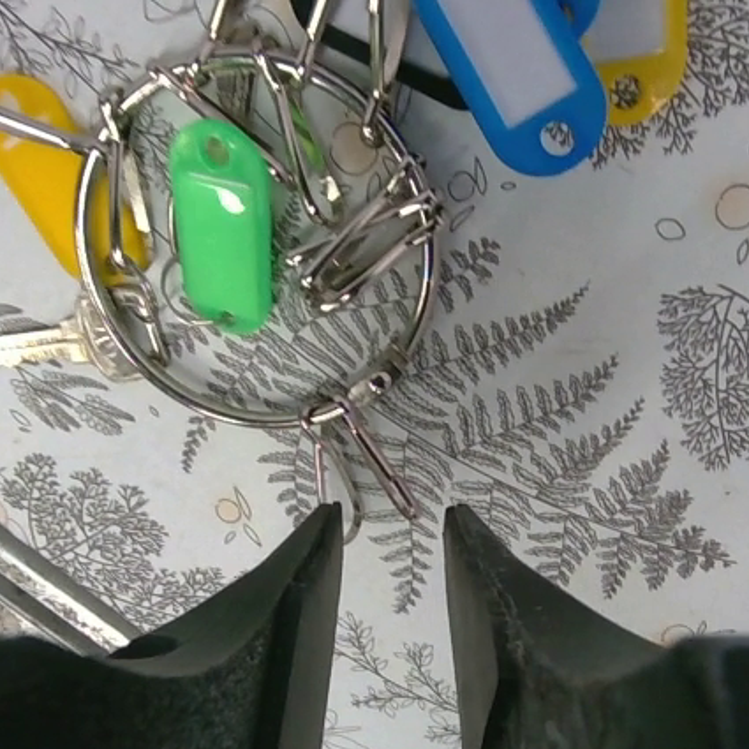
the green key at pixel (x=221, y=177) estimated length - 46 millimetres
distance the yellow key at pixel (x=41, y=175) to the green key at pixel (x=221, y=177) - 48 millimetres
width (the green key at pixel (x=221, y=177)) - 20 millimetres
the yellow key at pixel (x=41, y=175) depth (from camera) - 154 millimetres
